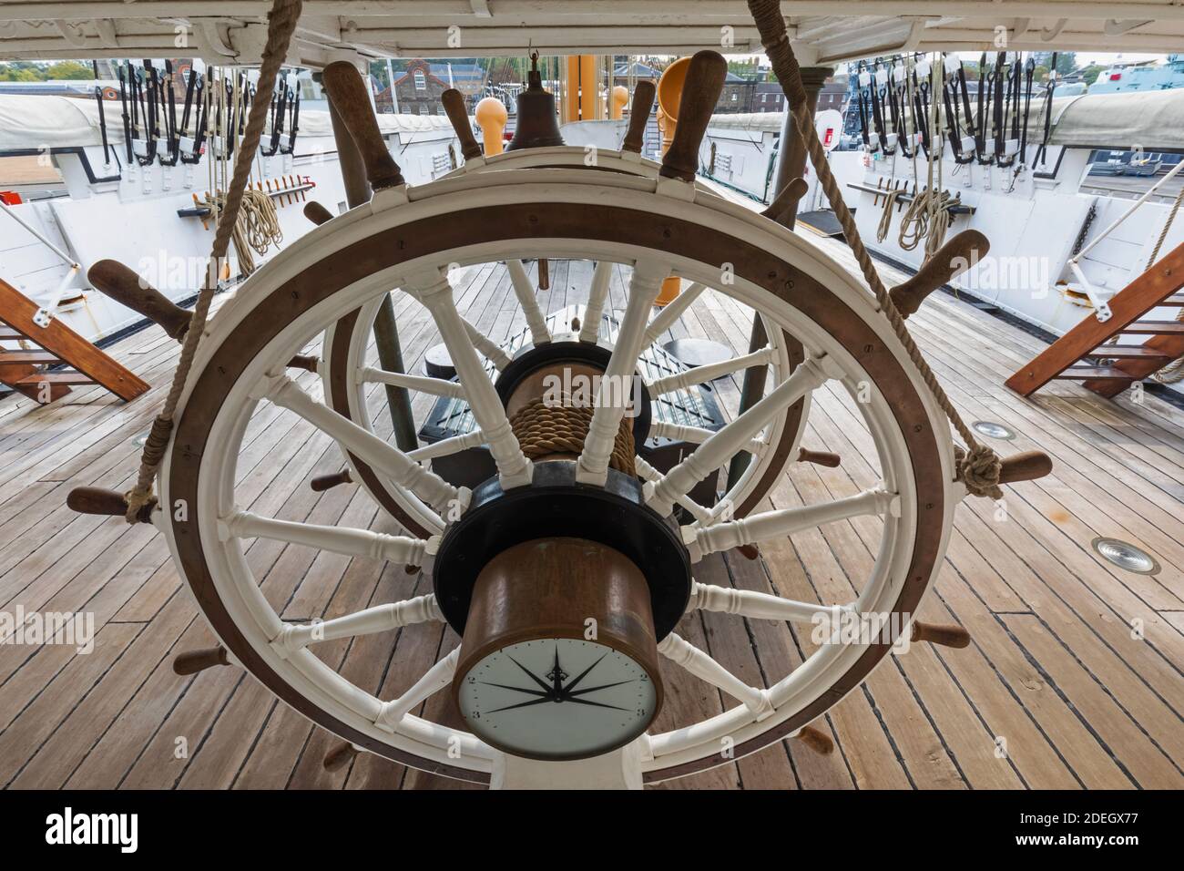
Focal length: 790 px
The image puts the ship's wheel @ (557, 479) at a depth of 1.45 metres.
In this image, the depth of the brass ship's bell is roughly 2.48 metres.
Of the point at (298, 687) and the point at (689, 220), the one farther from the camera is the point at (298, 687).
Between the wooden wheel rim @ (522, 218) and the point at (56, 719), the more distant from the lens is the point at (56, 719).
Measured in 3D, the distance from the brass ship's bell @ (535, 114) to the wooden wheel rim @ (522, 218) is 1.42 metres.
Judging by eye, the point at (525, 675) is 1.38 metres from the camera.
